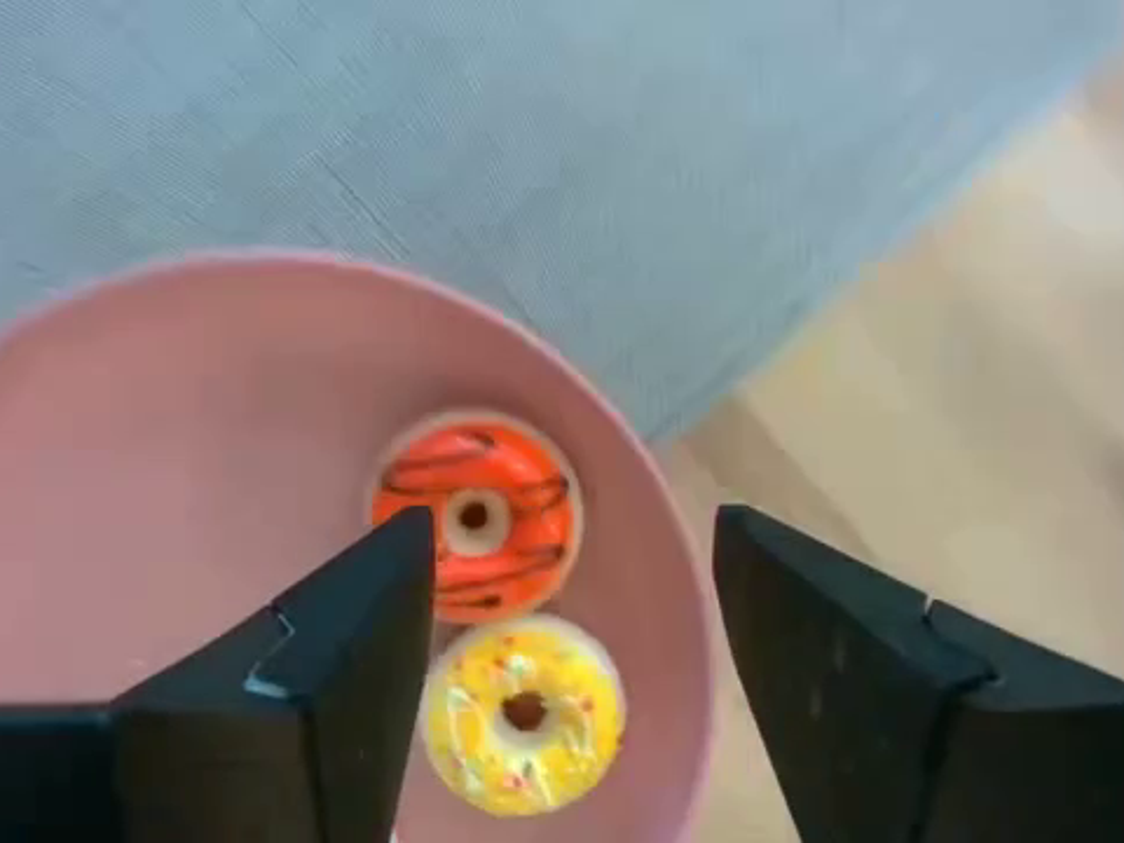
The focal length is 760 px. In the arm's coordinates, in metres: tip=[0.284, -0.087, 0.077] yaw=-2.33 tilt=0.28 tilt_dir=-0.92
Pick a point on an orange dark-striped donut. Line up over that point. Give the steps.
Orange dark-striped donut: pixel (471, 516)
Where the gripper would land: (553, 481)
Error right in the image ≈ -0.019 m
Error up in the image ≈ -0.009 m
Image right, in the arm's axes = (cos(yaw), sin(yaw)) = (cos(-2.33), sin(-2.33)) = (-0.688, -0.725)
Image up, in the arm's axes = (-sin(yaw), cos(yaw)) = (0.725, -0.688)
Move = error right × image right + error up × image up = -0.019 × (-0.688, -0.725) + (-0.009) × (0.725, -0.688) = (0.007, 0.020) m
Goal = tip + move = (0.284, -0.087) + (0.007, 0.020) = (0.291, -0.067) m
Distance to move = √(0.007² + 0.020²) = 0.021 m
Lined up already (within 0.02 m)? 0.021 ≥ 0.02, so no
